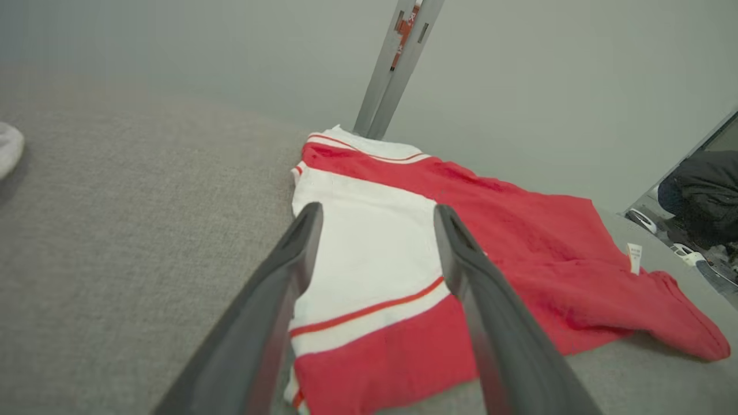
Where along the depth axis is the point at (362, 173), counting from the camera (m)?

~0.263 m

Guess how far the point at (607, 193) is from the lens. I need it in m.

~0.907 m

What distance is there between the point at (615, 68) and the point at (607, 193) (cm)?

~45.1 cm

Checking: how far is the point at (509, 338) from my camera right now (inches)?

~2.4 in

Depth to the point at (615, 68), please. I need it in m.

~0.635 m

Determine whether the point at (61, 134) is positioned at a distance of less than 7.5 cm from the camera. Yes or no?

no

